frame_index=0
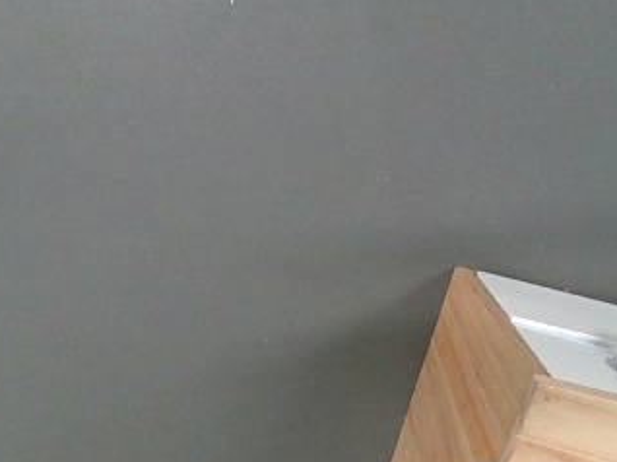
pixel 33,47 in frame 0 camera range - 21.0 inches
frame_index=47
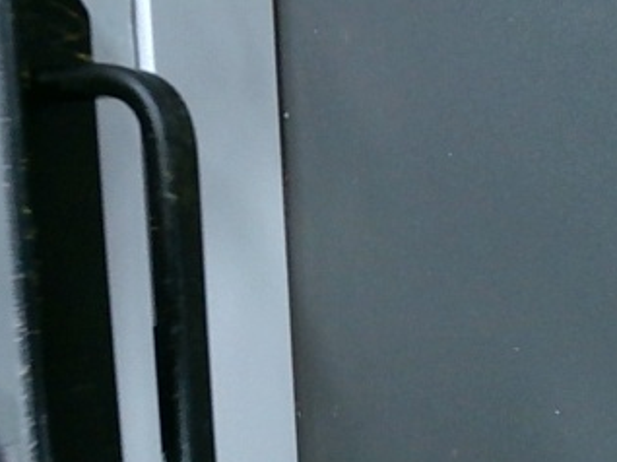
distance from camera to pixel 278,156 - 12.2 inches
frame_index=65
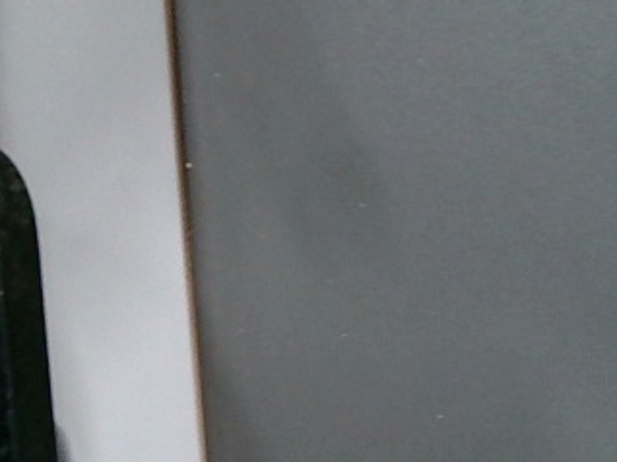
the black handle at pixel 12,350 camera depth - 5.3 inches
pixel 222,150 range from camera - 11.4 inches
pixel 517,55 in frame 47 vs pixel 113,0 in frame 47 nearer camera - Pixel 113,0 in frame 47
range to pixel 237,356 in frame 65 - 11.6 inches
